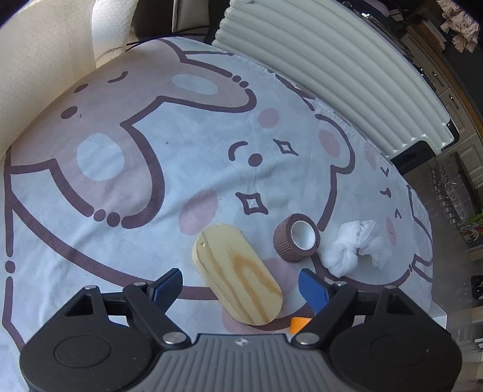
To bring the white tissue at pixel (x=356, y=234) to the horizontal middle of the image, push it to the left.
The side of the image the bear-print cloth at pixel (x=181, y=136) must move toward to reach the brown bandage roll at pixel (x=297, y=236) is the right.
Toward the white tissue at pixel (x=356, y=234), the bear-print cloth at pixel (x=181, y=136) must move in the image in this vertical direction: down.
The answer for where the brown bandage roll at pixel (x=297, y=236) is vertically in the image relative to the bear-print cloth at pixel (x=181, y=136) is down.
